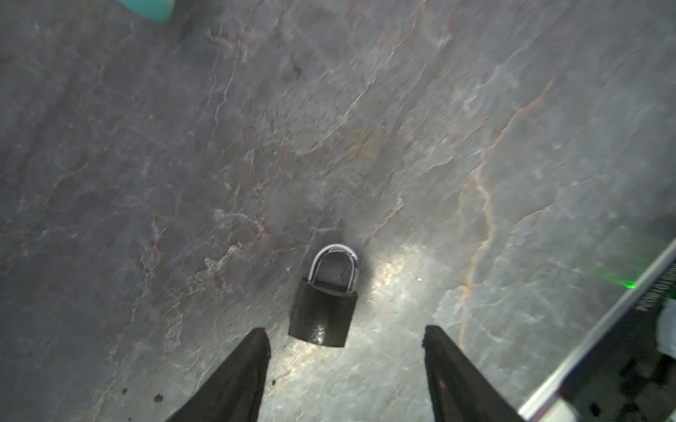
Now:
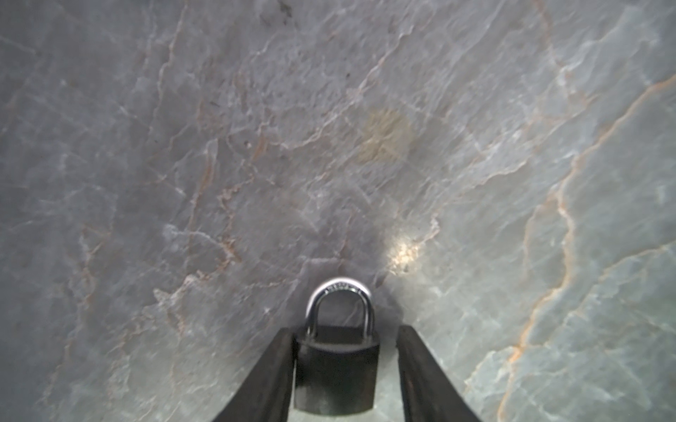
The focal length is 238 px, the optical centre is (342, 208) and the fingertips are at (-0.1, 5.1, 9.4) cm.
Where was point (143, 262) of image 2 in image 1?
[198, 238]
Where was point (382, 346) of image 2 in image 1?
[360, 297]
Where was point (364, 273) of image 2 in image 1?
[355, 236]
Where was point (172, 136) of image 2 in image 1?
[223, 148]
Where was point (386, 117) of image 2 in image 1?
[363, 132]
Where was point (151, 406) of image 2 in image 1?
[197, 356]
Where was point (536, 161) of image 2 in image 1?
[459, 156]
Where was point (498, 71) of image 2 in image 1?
[428, 103]
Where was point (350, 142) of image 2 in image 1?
[341, 149]
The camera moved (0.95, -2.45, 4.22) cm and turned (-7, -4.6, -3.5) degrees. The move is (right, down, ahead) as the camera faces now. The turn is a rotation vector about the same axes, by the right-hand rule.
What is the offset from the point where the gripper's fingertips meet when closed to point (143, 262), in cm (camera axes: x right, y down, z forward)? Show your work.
In image 1: (198, 238)
Lens distortion: small
Without the rotation = (198, 238) rotated by (7, 4.6, 3.5) degrees = (223, 200)
Shift in x = 223 - 143 = 80 px
Pixels from centre = 223 - 342 = -119 px
Depth = (focal length × move right - pixels from centre × move ahead) / shift = (238 × 0.95 - (-119) × 4.22) / 80 = (226.1 - (-502.18)) / 80 = 728.28 / 80 = 9.1 cm
Right of the camera = (x - centre x) × depth / focal length = (143 - 342) × 9.1 / 238 = -7.6 cm
Down from the camera = (y - centre y) × depth / focal length = (262 - 208) × 9.1 / 238 = 2.1 cm
Offset = (right, down, depth) - fingertips = (-7.6, 2.1, 9.1) - (-0.1, 5.1, 9.4) = (-7.5, -3.0, -0.3) cm
Between the fingers? no
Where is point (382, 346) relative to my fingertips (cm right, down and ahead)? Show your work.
In image 1: (360, 297)
Lens distortion: small
Without the rotation = (360, 297) rotated by (7, 4.6, 3.5) degrees = (374, 267)
Shift in y = 267 - 346 = -79 px
Pixels from centre = 267 - 208 = 59 px
Depth = (focal length × move down - pixels from centre × move ahead) / shift = (238 × (-2.45) - 59 × 4.22) / (-79) = (-583.1 - 248.98) / (-79) = -832.08 / (-79) = 10.5 cm
Right of the camera ≈ 1.8 cm
Down from the camera ≈ 5.7 cm
Offset = (right, down, depth) - fingertips = (1.8, 5.7, 10.5) - (-0.1, 5.1, 9.4) = (1.9, 0.6, 1.1) cm
Between the fingers? maybe
